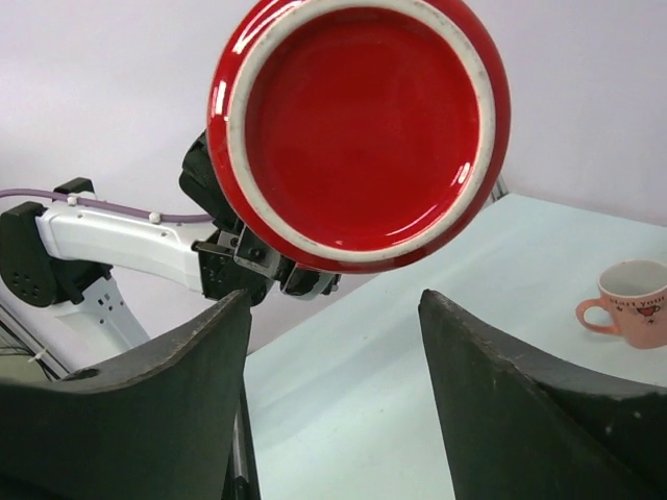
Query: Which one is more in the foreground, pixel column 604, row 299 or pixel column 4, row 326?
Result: Pixel column 604, row 299.
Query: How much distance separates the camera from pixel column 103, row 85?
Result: 68.8 centimeters.
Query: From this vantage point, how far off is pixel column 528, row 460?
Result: 6.7 centimeters.
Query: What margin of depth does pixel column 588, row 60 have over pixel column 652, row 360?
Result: 13.8 centimeters.
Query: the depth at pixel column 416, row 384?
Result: 57.6 centimeters.
